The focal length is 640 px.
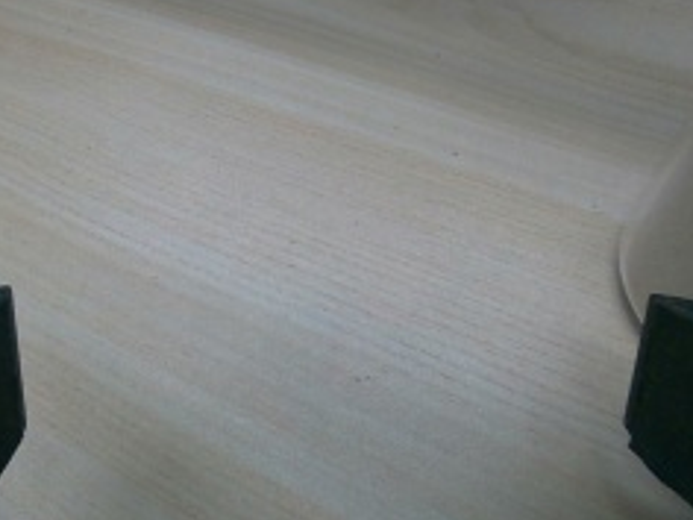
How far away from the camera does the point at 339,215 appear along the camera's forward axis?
140 mm

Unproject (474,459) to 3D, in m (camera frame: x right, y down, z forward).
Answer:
(0.021, 0.033, 0.110)

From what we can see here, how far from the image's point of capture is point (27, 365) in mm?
118

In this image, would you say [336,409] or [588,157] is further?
[588,157]

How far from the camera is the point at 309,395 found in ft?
0.380

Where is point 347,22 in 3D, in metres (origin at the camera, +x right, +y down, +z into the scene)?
(0.000, -0.066, 0.180)

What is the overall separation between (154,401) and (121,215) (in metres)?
0.047

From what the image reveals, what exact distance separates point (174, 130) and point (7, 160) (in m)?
0.042

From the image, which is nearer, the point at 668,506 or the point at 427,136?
the point at 668,506

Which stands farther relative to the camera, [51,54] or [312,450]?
[51,54]

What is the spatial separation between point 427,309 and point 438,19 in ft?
0.308

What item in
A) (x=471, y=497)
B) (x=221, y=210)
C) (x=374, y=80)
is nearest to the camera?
(x=471, y=497)

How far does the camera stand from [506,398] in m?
0.116

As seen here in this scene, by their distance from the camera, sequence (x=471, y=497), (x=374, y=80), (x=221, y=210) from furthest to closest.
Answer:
(x=374, y=80) > (x=221, y=210) > (x=471, y=497)

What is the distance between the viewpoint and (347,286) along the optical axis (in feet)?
0.425

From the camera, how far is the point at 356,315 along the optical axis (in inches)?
4.95

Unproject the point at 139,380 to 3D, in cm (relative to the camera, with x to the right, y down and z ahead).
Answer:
(-3.9, 2.3, 11.7)

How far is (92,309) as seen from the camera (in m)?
0.125

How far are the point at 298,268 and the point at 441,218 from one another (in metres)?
0.033

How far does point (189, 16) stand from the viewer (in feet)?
0.601

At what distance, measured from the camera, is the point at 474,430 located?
0.113 metres

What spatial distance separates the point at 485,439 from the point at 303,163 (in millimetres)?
73

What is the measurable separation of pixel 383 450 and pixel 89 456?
5.2 centimetres
